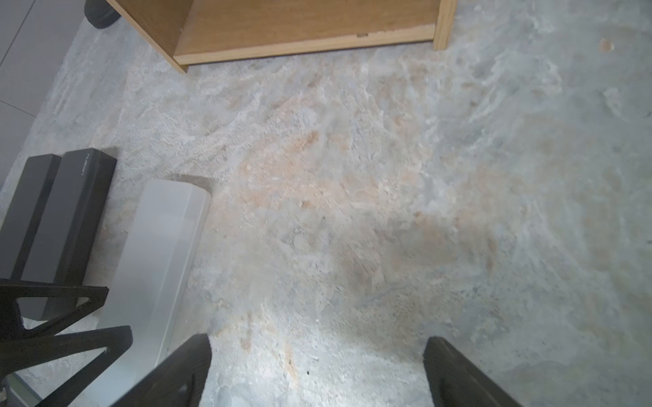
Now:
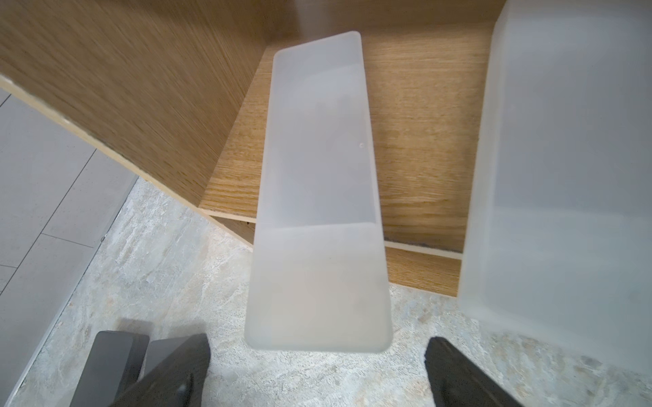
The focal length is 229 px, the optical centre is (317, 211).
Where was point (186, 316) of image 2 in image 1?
[105, 140]
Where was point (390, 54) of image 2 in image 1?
out of view
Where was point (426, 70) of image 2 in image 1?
out of view
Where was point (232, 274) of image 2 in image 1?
[144, 96]
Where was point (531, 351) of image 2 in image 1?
[419, 83]
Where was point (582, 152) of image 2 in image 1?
out of view
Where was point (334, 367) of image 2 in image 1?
[224, 147]
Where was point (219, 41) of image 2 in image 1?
out of view
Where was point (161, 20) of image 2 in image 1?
out of view
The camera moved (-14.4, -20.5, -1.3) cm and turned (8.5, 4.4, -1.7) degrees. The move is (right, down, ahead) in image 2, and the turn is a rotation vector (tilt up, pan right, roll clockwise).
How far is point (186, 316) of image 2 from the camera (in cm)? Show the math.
In image 1: (105, 140)
Lens distortion: small, but non-square pixels can throw off triangulation
Depth by eye ≈ 33.9 cm
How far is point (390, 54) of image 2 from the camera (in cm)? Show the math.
In image 1: out of view, so can't triangulate
Depth by eye ≈ 19.1 cm
